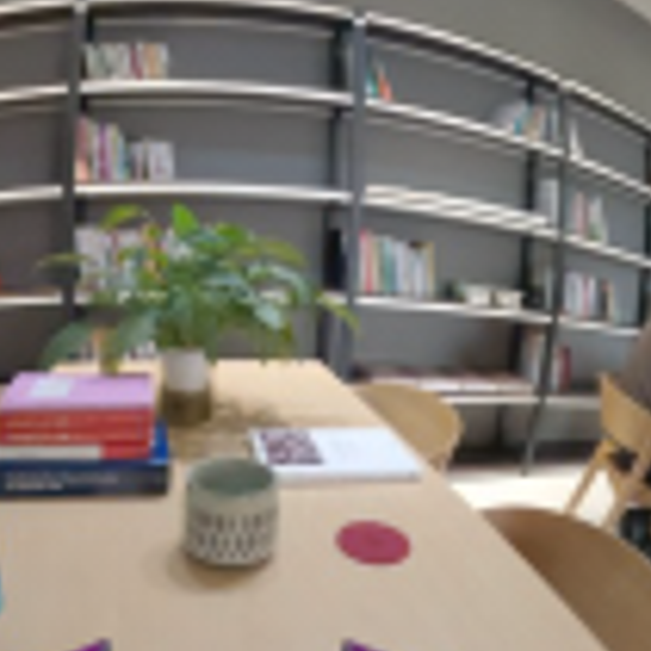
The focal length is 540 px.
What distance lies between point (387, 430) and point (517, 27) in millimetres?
2664

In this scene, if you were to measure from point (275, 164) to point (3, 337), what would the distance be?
1.405 metres

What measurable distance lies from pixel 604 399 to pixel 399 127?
146.6cm

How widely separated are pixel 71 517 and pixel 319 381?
2.464 feet

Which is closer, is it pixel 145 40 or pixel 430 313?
pixel 145 40

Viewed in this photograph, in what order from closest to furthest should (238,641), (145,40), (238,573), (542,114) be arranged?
(238,641), (238,573), (145,40), (542,114)

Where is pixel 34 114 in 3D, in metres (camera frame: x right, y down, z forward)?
(-1.150, -0.961, 1.935)

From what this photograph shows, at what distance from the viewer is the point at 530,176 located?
8.593 ft

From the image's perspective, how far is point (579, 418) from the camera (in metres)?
3.045

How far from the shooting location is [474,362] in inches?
108.66

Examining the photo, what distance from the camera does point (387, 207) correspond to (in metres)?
2.213

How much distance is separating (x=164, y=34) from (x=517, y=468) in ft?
8.659

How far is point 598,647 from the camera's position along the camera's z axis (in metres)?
0.415

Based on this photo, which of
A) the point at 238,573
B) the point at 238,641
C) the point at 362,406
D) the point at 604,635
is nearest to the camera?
the point at 238,641

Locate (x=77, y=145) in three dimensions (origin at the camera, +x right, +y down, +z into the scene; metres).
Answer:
(-0.874, -0.716, 1.805)

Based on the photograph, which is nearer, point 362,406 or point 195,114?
point 362,406

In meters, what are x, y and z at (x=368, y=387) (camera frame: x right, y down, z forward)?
(0.107, 0.146, 1.313)

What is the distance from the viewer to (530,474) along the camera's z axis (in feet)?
8.712

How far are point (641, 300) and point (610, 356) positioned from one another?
1.430ft

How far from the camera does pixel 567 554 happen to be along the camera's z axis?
2.295 ft

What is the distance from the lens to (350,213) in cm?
210.2

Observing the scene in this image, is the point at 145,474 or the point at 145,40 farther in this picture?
the point at 145,40

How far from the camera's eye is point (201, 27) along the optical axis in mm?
2086
